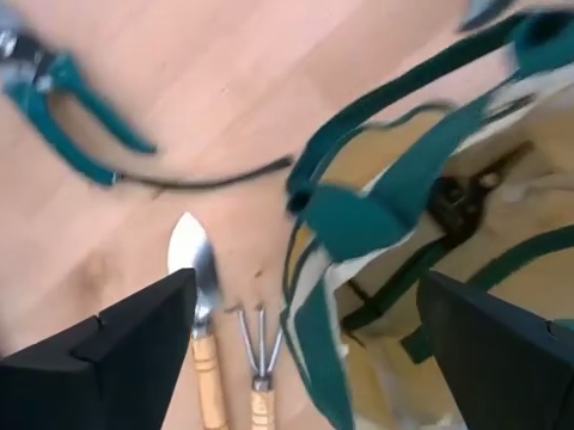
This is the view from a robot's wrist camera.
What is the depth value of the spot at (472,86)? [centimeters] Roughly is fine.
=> 26 cm
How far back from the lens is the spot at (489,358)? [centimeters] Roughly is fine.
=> 8 cm
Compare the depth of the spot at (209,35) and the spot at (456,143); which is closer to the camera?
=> the spot at (456,143)
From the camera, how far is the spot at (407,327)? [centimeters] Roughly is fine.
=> 27 cm
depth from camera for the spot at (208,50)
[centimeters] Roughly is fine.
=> 26 cm
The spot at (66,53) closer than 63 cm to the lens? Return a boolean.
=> true
